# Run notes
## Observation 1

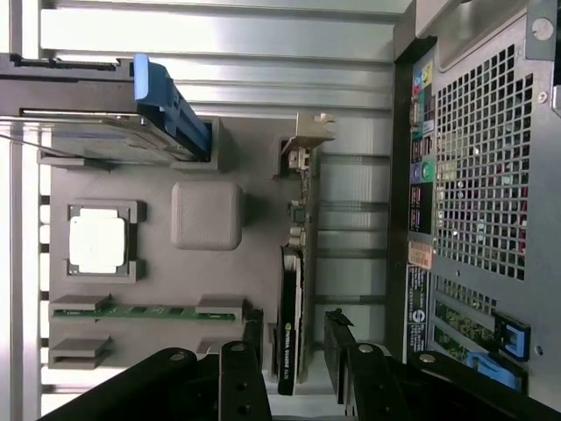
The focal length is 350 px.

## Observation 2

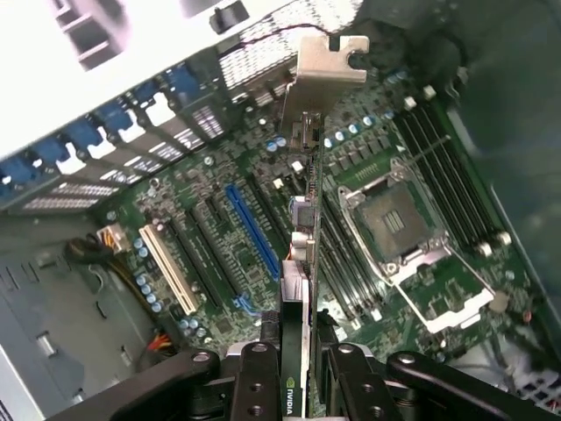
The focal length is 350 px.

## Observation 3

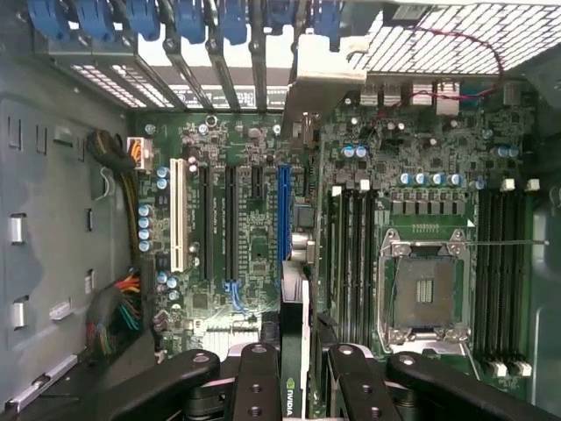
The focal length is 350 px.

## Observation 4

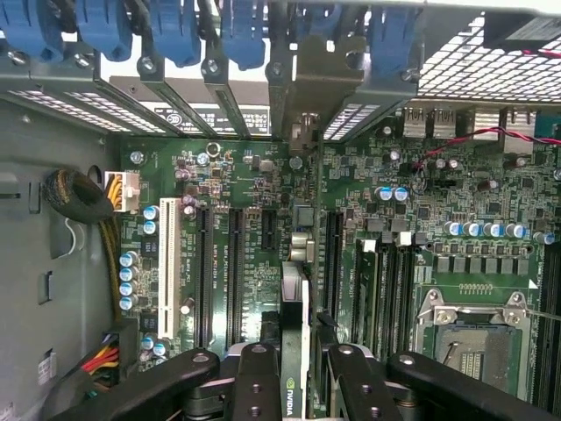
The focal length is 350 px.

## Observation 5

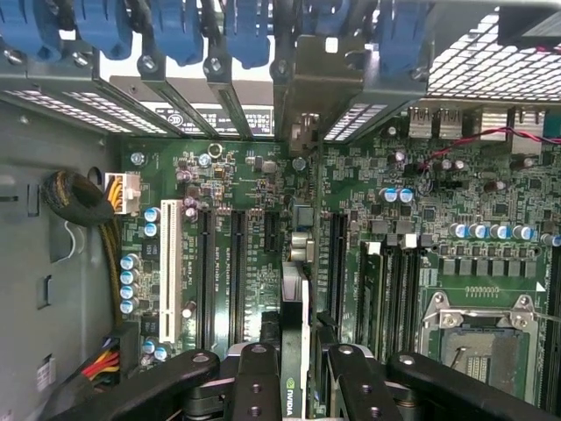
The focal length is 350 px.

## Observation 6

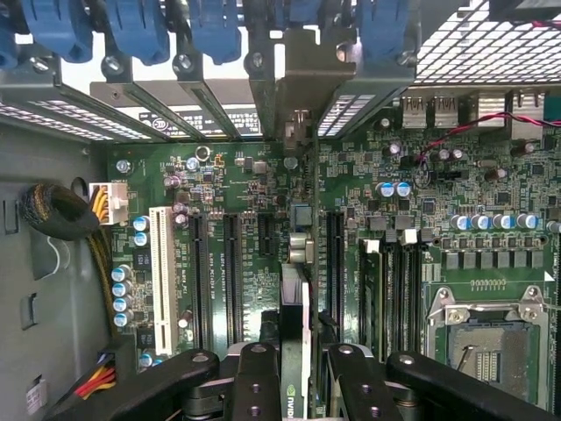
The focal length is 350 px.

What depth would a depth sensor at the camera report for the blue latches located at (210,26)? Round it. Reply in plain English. The depth at the blue latches located at (210,26) is 0.08 metres.
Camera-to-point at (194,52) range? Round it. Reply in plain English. Along the camera's viewing axis, the point at (194,52) is 0.09 metres out.
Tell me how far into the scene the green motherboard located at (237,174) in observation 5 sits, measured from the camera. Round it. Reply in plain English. From the lens, the green motherboard located at (237,174) in observation 5 is about 0.22 metres away.
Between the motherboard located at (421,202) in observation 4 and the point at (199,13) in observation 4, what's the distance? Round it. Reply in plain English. In the real scene, the motherboard located at (421,202) in observation 4 and the point at (199,13) in observation 4 are separated by 0.17 metres, point to point.
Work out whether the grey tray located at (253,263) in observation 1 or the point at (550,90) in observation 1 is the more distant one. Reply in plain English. Depth comparison of the grey tray located at (253,263) in observation 1 and the point at (550,90) in observation 1: the farther is the grey tray located at (253,263) in observation 1.
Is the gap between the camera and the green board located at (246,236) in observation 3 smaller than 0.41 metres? yes
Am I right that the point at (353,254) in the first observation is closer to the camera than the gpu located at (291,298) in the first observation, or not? no
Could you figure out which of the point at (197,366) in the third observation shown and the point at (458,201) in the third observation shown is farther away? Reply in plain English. Comparing the point at (197,366) in the third observation shown with the point at (458,201) in the third observation shown, the object at greater depth is the point at (458,201) in the third observation shown.
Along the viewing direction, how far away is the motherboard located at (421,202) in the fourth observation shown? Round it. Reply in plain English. From the lens, the motherboard located at (421,202) in the fourth observation shown is about 0.22 metres away.
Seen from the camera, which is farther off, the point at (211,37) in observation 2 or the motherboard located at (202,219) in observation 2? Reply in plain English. Of the point at (211,37) in observation 2 and the motherboard located at (202,219) in observation 2, the one sitting further away is the motherboard located at (202,219) in observation 2.
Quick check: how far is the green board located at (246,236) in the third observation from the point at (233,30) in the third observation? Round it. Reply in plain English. The distance of the green board located at (246,236) in the third observation from the point at (233,30) in the third observation is about 0.16 metres.
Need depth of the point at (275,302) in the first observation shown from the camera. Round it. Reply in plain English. Along the camera's viewing axis, the point at (275,302) in the first observation shown is 0.29 metres out.
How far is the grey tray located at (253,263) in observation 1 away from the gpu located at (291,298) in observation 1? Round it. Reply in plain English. As the crow flies, the grey tray located at (253,263) in observation 1 to the gpu located at (291,298) in observation 1 is 0.08 metres.
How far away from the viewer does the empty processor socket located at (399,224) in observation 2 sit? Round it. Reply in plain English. The empty processor socket located at (399,224) in observation 2 appears at a camera distance of 0.32 metres.
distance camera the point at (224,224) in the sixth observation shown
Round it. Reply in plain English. Judging by eye, the point at (224,224) in the sixth observation shown is 0.21 metres from the camera.
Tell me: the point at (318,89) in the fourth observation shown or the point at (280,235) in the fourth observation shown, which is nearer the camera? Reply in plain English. From the camera's viewpoint, the closer of the point at (318,89) in the fourth observation shown and the point at (280,235) in the fourth observation shown is the point at (318,89) in the fourth observation shown.
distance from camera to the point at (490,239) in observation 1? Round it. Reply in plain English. The image puts the point at (490,239) in observation 1 at a depth of 0.18 metres.
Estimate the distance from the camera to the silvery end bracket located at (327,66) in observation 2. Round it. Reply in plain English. The estimated depth of the silvery end bracket located at (327,66) in observation 2 from the camera is 0.11 metres.
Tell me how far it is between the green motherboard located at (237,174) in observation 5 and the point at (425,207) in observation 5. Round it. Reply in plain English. The distance from the green motherboard located at (237,174) in observation 5 to the point at (425,207) in observation 5 is 0.12 metres.
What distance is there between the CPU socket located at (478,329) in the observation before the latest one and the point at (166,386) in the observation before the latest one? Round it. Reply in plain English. Between the CPU socket located at (478,329) in the observation before the latest one and the point at (166,386) in the observation before the latest one, the distance is 0.21 metres.
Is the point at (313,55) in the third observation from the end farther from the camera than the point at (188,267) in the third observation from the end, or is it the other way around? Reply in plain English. For the point at (313,55) in the third observation from the end versus the point at (188,267) in the third observation from the end, the deeper object is the point at (188,267) in the third observation from the end.
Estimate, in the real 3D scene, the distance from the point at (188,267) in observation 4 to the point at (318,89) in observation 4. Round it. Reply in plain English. The distance separating the point at (188,267) in observation 4 and the point at (318,89) in observation 4 is roughly 0.15 metres.
